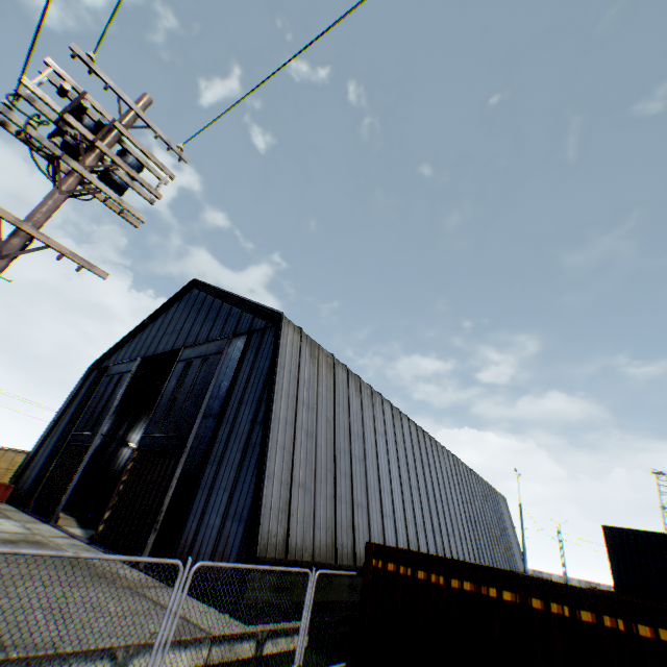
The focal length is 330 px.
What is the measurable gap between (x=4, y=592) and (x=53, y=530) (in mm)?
11805

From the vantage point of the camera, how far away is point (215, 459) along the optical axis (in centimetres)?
1388

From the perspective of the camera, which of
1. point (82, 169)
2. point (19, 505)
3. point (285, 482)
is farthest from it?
point (19, 505)

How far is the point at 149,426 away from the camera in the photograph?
59.2 feet

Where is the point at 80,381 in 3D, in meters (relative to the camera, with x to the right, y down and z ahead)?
(-21.59, 4.14, 28.48)

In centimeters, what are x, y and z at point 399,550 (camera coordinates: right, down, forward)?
(188, 618, 949)

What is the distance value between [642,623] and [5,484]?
34007mm

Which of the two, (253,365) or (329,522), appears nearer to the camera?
(329,522)

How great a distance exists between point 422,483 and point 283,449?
14605 millimetres

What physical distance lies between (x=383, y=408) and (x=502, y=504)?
112 ft

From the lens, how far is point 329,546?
42.7 ft

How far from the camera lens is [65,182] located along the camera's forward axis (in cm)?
536

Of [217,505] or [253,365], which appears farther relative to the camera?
[253,365]

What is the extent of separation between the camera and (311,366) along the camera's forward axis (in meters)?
16.5

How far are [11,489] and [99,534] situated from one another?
14.6m

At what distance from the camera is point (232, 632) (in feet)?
27.2

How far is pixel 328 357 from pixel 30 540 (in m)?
14.8

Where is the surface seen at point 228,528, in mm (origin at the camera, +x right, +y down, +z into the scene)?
(-3641, 6793, 11594)

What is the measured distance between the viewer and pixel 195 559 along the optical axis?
38.5ft

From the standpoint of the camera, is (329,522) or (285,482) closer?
(285,482)

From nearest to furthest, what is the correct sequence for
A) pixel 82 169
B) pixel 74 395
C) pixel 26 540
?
pixel 82 169 → pixel 26 540 → pixel 74 395

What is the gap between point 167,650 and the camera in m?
5.49

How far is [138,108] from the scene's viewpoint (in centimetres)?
652
